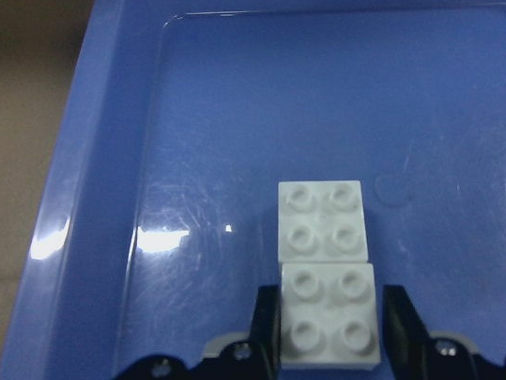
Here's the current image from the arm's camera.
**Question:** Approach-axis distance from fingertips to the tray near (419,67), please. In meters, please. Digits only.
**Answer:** 0.077

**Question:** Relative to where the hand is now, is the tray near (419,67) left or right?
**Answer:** right

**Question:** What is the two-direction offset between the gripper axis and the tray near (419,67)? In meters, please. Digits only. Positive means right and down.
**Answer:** 0.050, -0.095

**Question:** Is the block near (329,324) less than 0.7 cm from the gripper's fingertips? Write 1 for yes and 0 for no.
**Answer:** 0

